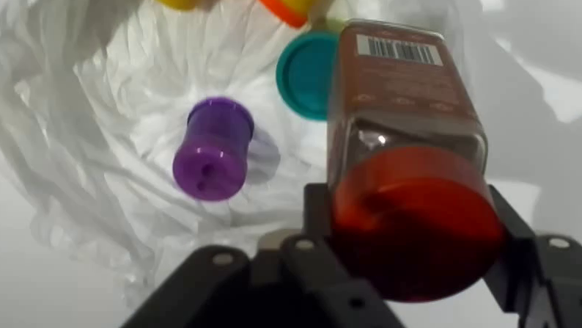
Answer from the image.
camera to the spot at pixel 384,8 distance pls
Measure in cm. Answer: Depth: 28.0 cm.
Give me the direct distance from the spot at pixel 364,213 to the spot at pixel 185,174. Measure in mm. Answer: Somewhere around 221 mm.
